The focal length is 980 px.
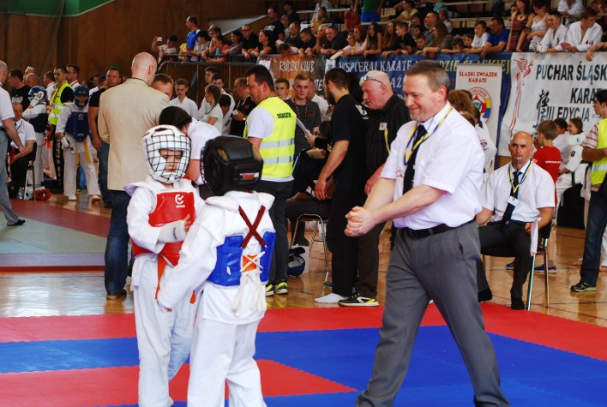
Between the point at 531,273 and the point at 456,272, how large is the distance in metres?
3.77

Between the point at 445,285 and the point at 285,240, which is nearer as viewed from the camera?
the point at 445,285

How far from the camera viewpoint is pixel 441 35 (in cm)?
1607

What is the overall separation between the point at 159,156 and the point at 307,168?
4.88 m

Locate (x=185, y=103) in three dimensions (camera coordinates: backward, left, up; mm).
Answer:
(-14676, 1770, 1506)

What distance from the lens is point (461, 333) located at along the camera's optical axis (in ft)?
14.4

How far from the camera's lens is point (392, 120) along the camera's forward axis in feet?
23.7

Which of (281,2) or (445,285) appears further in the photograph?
(281,2)

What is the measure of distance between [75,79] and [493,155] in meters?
8.24

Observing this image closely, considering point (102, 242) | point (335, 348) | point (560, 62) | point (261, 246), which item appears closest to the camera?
point (261, 246)

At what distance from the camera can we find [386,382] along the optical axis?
14.5 feet

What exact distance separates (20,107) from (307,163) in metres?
5.94

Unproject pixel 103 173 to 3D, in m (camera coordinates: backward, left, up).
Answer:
(-11.04, 2.27, 0.34)

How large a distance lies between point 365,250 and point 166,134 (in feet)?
11.6

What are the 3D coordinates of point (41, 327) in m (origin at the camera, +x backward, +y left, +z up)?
(-6.37, 1.72, -0.82)

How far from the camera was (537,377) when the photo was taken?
566cm

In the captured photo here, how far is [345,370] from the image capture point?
5.60 meters

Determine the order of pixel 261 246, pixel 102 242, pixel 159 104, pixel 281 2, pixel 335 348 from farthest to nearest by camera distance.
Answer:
pixel 281 2, pixel 102 242, pixel 159 104, pixel 335 348, pixel 261 246

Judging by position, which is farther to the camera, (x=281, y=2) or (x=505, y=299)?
(x=281, y=2)

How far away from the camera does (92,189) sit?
14180 millimetres

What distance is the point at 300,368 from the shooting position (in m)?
5.56

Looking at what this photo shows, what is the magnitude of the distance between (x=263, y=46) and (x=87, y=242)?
1061 centimetres

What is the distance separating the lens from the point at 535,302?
832cm
